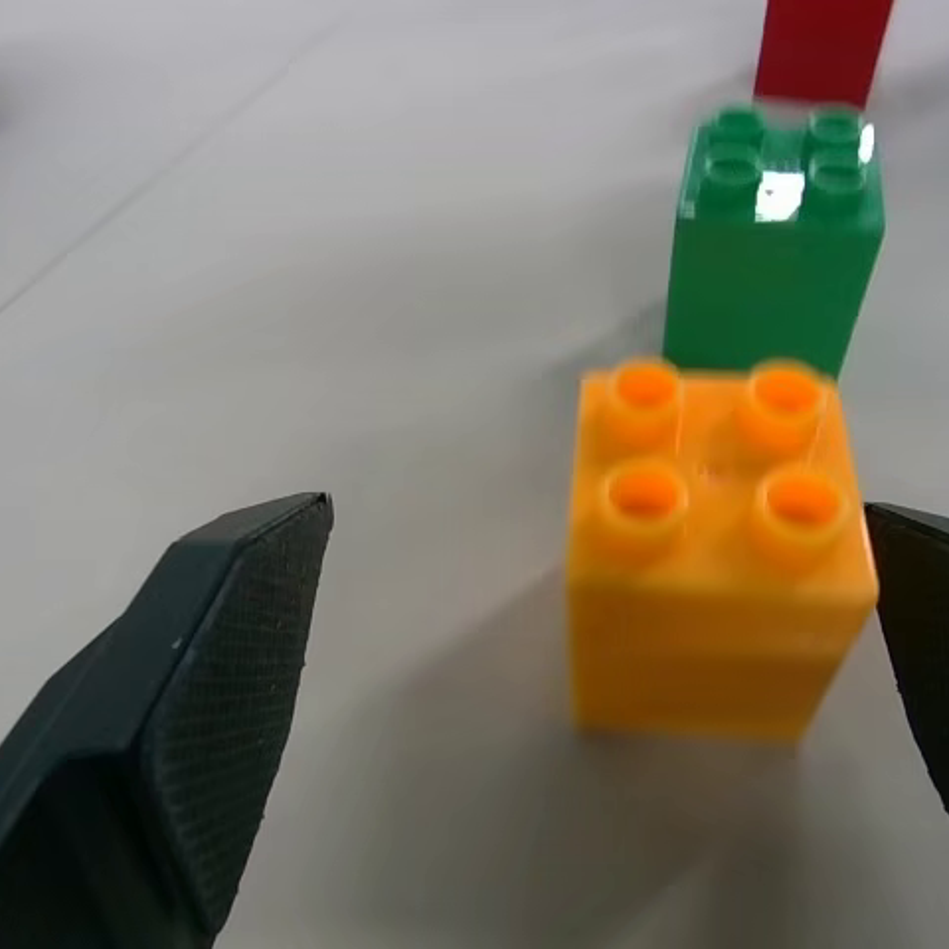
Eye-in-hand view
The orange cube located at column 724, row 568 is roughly 1.2 inches across.
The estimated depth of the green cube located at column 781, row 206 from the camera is 4.8 inches.
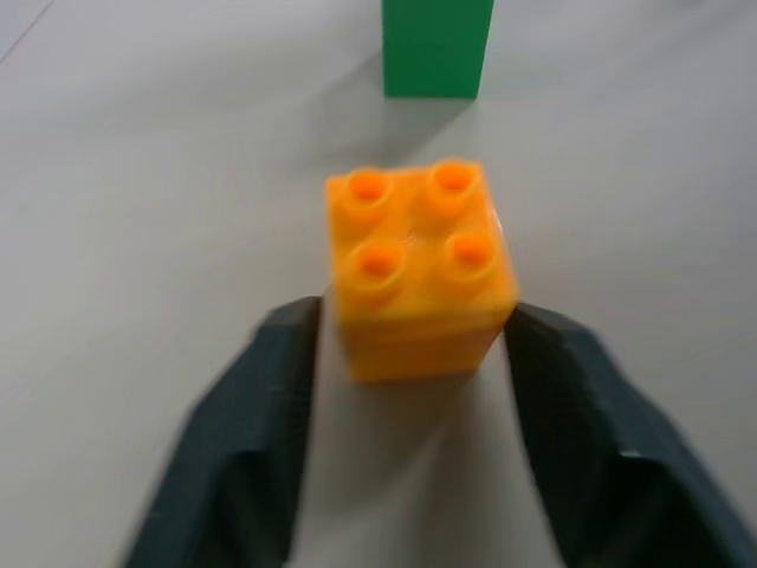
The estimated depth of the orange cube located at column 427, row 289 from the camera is 3.3 inches.
